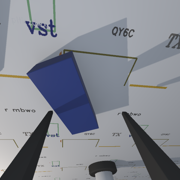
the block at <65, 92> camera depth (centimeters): 8.6
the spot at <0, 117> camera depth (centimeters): 12.4
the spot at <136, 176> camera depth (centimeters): 45.2
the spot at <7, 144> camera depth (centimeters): 16.8
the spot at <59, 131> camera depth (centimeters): 16.5
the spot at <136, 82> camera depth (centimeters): 12.5
